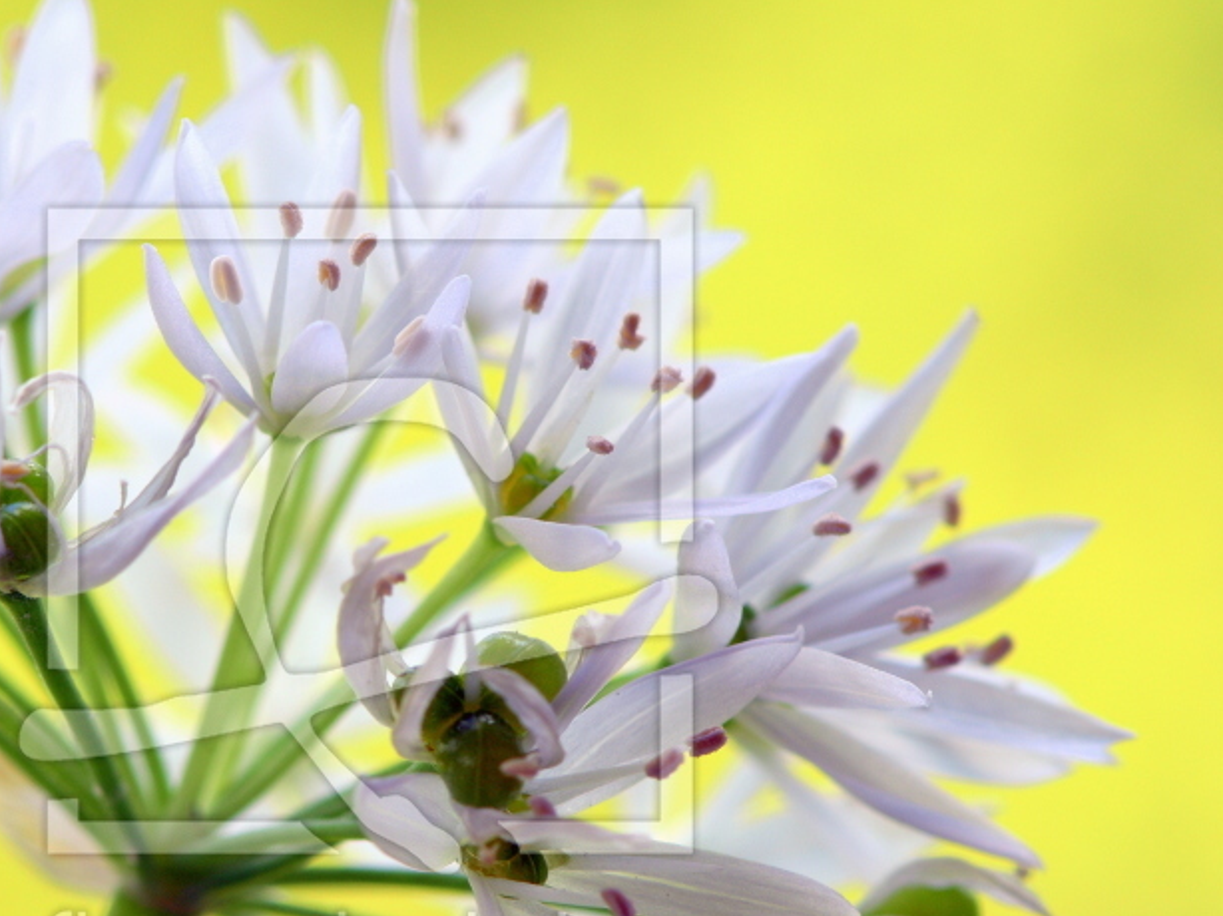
- Depth of the white flower near (887, 608) from the viewer?
- 8.3 cm
- Planning a pinch grasp on the white flower near (887, 608): how wide is it?
- 1.5 cm
- Could you work out the distance between the white flower cluster near (265, 596) and the white flower near (887, 608)?
- 1.9 cm
